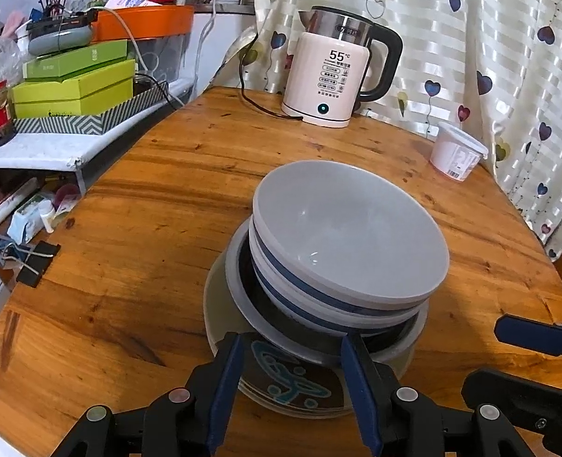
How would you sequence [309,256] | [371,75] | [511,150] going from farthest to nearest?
[511,150] > [371,75] > [309,256]

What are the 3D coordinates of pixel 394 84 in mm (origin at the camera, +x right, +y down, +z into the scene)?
(282, -377, 626)

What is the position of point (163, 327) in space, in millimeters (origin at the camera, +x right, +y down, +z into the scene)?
(-84, 68, 183)

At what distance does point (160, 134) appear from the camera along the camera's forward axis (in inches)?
15.77

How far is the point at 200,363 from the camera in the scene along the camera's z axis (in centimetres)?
16.9

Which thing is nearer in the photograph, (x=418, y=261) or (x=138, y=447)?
(x=138, y=447)

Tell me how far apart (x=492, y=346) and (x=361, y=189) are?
218 millimetres

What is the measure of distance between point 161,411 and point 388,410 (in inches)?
2.54

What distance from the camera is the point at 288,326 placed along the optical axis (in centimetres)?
13.2

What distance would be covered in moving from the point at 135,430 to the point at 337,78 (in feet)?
1.799

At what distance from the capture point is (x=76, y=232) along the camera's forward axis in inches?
9.15

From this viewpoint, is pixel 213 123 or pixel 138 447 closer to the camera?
pixel 138 447

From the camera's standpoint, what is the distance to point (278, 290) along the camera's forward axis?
0.418 ft

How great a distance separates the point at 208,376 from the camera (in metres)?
0.082

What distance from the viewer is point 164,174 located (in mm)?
320

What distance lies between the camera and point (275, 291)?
0.427 ft

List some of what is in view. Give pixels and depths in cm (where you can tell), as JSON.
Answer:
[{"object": "cluttered shelf", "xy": [59, 108]}, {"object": "white lidded tub", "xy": [457, 157], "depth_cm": 46.4}, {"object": "white electric kettle", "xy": [333, 80], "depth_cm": 47.2}, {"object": "round wooden table", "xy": [143, 215], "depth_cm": 26.3}, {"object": "heart-print curtain", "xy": [524, 48]}]

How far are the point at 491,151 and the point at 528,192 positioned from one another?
38.4cm
